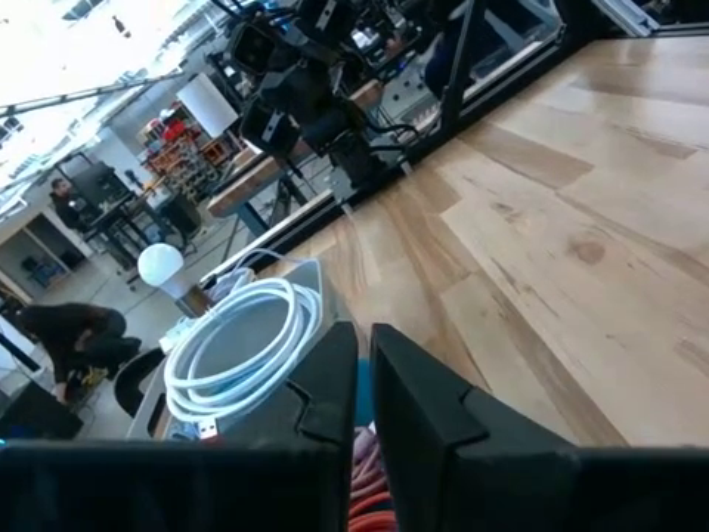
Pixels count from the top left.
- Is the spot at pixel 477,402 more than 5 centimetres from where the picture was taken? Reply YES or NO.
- YES.
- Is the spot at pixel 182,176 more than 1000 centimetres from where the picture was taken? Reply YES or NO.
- NO.
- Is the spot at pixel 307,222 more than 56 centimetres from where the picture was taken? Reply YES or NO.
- YES.
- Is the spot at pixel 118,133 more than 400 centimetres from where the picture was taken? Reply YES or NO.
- YES.
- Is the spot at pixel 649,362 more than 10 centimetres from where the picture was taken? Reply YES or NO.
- YES.
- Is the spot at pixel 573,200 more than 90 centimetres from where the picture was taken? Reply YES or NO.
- NO.
